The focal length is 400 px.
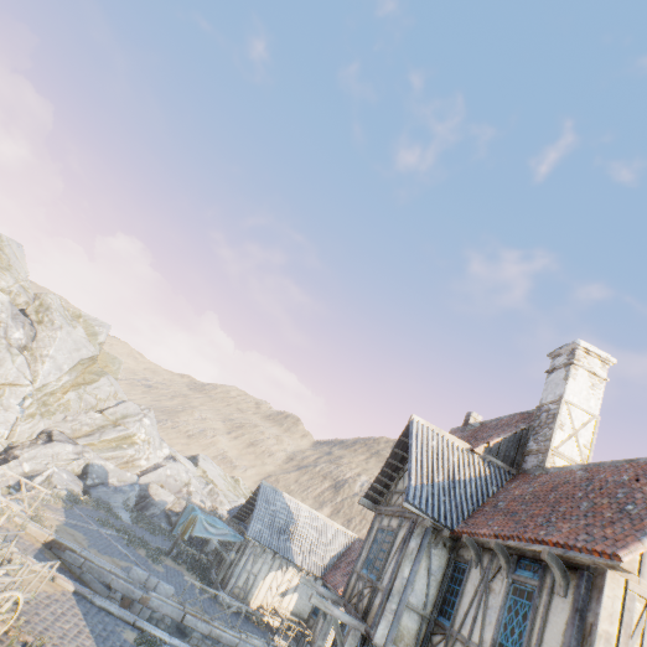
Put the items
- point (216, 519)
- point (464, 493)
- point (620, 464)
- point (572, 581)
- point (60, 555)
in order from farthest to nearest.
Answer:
1. point (216, 519)
2. point (60, 555)
3. point (464, 493)
4. point (620, 464)
5. point (572, 581)

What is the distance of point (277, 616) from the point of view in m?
21.6

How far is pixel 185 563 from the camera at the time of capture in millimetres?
23521

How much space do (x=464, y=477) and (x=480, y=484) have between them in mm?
567

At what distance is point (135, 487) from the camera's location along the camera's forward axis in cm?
3021

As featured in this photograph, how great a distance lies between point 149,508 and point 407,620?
28.8m

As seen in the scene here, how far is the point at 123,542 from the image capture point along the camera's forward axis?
842 inches

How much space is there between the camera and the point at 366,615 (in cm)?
992

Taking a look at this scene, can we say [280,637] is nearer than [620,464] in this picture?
No

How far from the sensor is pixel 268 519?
2337cm

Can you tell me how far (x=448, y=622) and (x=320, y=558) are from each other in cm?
1716

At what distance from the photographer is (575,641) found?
18.7 feet

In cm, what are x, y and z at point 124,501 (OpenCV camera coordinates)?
(-1483, 1338, 2875)

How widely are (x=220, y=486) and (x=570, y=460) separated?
40750 mm

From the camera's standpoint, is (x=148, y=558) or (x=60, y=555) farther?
(x=148, y=558)

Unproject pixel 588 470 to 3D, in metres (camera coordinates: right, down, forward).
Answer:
(6.64, 3.74, 9.92)

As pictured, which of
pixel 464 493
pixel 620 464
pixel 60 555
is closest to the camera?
pixel 620 464

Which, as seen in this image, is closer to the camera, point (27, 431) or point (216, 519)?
point (216, 519)

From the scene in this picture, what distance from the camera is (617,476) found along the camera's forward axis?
27.6 ft

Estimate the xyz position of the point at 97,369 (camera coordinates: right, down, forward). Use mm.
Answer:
(-22145, 4732, 38256)

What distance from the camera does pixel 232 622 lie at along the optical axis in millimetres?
18544

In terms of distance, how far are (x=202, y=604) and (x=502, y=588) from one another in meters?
16.9

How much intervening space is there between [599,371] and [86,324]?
136ft
